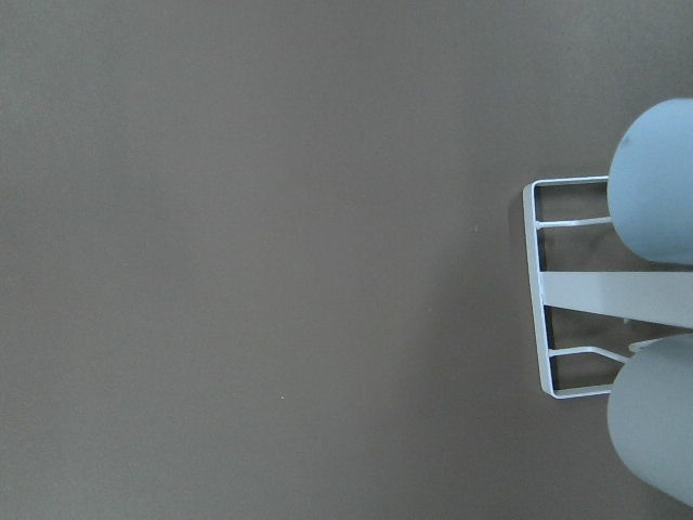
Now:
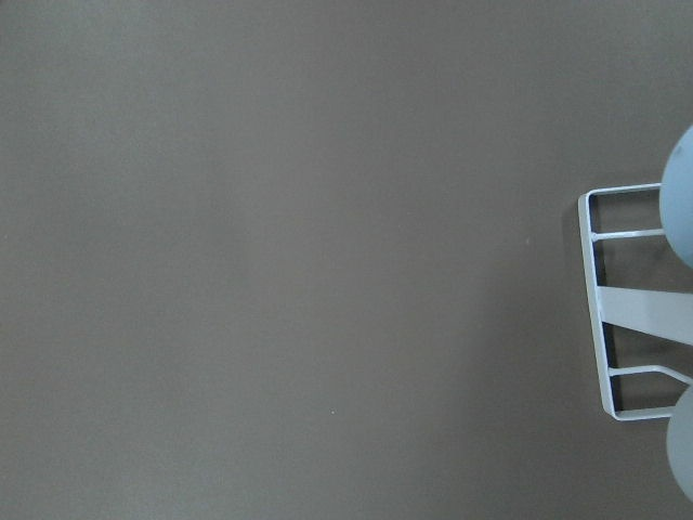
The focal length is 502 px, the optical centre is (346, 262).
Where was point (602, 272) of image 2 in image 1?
[543, 259]
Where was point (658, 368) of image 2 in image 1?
[592, 349]
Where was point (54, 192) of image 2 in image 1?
out of view
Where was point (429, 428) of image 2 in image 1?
[379, 411]
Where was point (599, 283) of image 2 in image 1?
[542, 269]
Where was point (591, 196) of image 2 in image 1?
[536, 186]
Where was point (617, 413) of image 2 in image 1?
[556, 392]
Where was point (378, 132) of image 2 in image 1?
[334, 114]
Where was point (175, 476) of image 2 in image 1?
[110, 470]
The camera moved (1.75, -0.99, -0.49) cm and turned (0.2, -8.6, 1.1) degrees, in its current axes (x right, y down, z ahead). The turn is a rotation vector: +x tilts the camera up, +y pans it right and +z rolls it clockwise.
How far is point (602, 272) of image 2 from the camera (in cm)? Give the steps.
Match in image 1: (543, 259)
Lens distortion: small
Corrected for the turn = (543, 259) rotated by (-0.2, 8.6, -1.1) degrees = (636, 256)
Parallax in x = 636 − 602 = 34 px
Pixels from centre = 636 − 346 = 290 px
Depth = (focal length × move right − pixels from centre × move ahead) / parallax = (502 × 1.75 − 290 × (-0.49)) / 34 = (878.5 − (-142.1)) / 34 = 1020.6 / 34 = 30.0 cm
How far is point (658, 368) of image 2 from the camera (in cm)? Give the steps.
Match in image 1: (592, 349)
Lens distortion: small
Corrected for the turn = (592, 349) rotated by (-0.2, 8.6, -1.1) degrees = (696, 353)
Parallax in x = 696 − 658 = 38 px
Pixels from centre = 696 − 346 = 350 px
Depth = (focal length × move right − pixels from centre × move ahead) / parallax = (502 × 1.75 − 350 × (-0.49)) / 38 = (878.5 − (-171.5)) / 38 = 1050 / 38 = 27.6 cm
